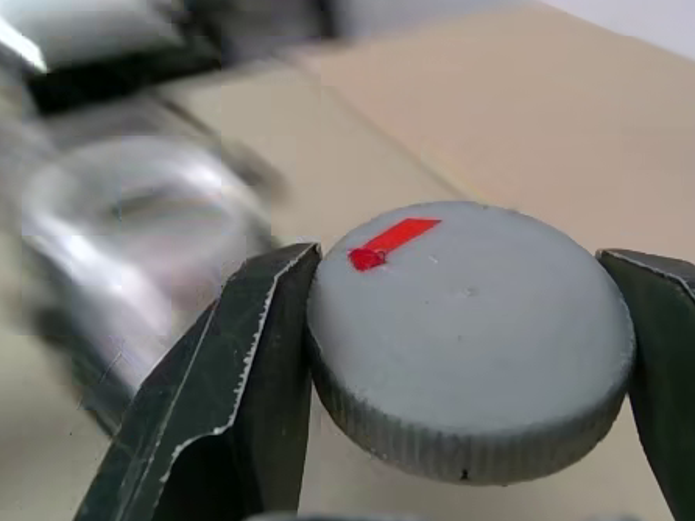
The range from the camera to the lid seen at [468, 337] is 8 centimeters.
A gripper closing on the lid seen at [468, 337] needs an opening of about 4 centimeters.
